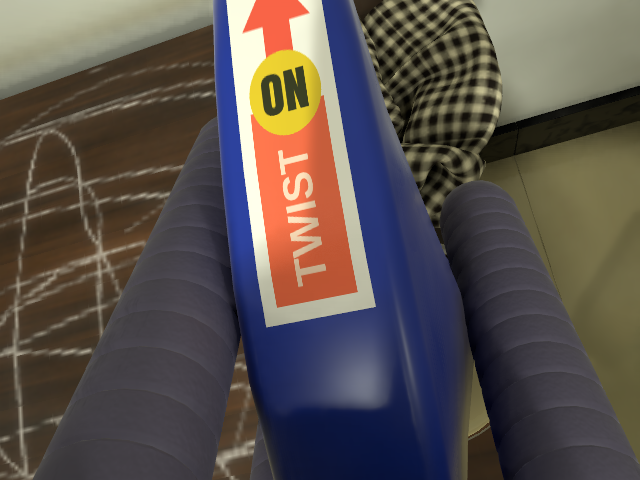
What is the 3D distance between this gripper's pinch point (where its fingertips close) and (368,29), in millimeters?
243

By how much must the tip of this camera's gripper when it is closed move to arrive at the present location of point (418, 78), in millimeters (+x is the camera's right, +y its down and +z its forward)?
(51, -87, 188)

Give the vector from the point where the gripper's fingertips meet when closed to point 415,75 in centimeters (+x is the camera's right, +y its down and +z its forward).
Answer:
(4.9, -8.8, 18.6)

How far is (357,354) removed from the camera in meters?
0.068

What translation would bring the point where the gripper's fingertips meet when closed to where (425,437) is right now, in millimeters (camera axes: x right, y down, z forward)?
(8, 27, -73)

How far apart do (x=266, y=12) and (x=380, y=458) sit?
2.38 inches

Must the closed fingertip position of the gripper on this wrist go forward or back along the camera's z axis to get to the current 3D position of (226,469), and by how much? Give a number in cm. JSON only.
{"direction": "forward", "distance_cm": 17.5}

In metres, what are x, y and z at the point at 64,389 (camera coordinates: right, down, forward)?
(-0.154, 0.090, 0.352)

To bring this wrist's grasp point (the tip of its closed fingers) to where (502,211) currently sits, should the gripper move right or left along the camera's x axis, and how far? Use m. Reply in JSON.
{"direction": "right", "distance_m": 0.032}

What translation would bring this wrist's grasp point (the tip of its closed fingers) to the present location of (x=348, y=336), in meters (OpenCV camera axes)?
(-0.001, 0.015, -0.072)

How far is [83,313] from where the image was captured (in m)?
0.362

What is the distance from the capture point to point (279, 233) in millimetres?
72

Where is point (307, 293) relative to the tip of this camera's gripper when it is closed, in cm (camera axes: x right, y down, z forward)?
(-0.6, 1.0, -7.1)

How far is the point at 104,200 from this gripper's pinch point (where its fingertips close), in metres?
0.279

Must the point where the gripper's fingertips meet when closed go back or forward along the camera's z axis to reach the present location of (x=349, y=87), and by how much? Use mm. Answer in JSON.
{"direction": "back", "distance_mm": 66}

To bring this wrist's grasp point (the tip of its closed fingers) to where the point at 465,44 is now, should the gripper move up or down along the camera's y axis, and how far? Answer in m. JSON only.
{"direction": "up", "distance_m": 0.099}

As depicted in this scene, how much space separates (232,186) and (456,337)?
42 mm

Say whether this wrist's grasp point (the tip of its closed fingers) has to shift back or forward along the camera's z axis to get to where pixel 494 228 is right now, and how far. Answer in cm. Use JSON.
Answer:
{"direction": "back", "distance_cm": 2.9}

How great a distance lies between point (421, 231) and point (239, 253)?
29mm

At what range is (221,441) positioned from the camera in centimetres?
32.0
